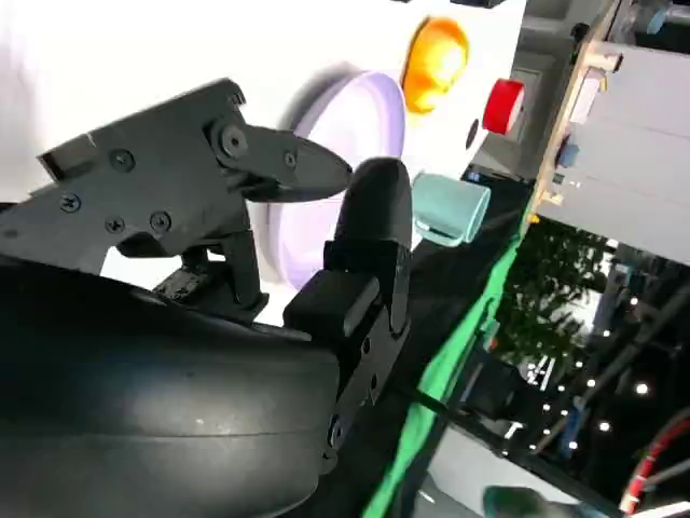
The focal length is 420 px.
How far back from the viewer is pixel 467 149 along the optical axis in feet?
2.586

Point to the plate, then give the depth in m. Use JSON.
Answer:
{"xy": [356, 120], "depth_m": 0.371}

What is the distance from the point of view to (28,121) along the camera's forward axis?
0.160 meters

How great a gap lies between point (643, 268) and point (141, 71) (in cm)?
573.0

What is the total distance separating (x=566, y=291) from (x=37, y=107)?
194.11 inches

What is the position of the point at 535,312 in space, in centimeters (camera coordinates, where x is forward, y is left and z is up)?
(441.3, -199.0, -51.9)

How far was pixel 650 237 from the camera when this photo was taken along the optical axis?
2479mm

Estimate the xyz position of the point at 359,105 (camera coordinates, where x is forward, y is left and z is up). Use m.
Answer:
(0.362, -0.012, 0.135)

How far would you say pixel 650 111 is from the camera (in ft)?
6.530

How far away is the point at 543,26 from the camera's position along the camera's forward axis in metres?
1.818

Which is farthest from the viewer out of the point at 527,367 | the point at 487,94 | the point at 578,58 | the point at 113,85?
the point at 527,367

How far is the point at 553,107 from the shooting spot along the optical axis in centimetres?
197.7

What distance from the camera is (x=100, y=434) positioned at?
0.051 meters

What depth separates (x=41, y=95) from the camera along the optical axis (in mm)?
160

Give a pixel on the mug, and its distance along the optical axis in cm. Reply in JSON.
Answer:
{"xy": [453, 210], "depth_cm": 55.9}

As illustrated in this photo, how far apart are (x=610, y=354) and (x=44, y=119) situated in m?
6.312

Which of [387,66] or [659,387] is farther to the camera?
[659,387]

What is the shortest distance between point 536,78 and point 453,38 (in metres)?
1.836

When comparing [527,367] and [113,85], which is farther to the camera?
[527,367]
